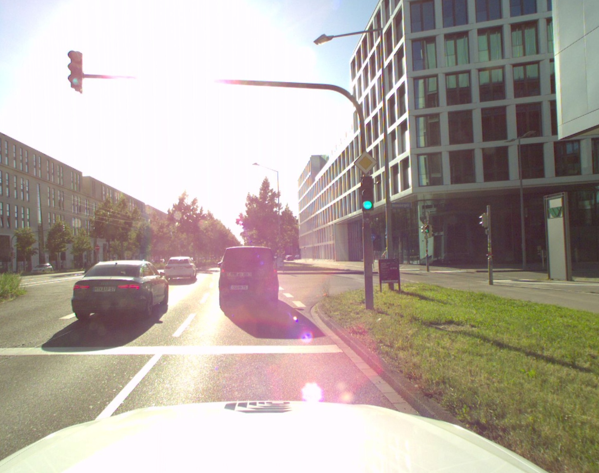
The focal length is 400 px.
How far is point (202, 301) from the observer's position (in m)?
12.9

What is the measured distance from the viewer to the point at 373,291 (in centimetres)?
1412

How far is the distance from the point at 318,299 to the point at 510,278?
1364 centimetres

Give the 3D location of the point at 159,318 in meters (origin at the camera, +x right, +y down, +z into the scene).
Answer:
(-3.37, 1.94, 9.15)

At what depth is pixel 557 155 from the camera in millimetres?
35850

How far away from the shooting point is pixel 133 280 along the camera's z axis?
856 cm

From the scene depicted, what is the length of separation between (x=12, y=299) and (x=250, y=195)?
141 feet

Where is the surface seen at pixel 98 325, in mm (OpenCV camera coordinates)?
(-4541, 1958, 8429)

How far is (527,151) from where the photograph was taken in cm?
3618

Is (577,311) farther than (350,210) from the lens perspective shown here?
No

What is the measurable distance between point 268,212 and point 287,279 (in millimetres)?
30709

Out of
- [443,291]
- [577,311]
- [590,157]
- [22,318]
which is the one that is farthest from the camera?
[590,157]

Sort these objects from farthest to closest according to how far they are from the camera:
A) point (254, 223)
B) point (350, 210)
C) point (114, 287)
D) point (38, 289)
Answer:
point (350, 210) → point (254, 223) → point (38, 289) → point (114, 287)

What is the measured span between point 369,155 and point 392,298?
4227mm

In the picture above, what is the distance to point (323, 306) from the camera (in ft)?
33.8

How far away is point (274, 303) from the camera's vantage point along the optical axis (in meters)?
11.4

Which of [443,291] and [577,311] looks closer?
[577,311]

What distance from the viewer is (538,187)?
123 ft

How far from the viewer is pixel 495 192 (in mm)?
39562

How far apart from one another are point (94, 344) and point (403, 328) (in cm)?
534

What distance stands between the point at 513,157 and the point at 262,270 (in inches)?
1269

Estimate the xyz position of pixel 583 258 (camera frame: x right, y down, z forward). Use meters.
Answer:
(25.33, 2.05, 39.86)

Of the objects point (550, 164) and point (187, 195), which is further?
point (187, 195)
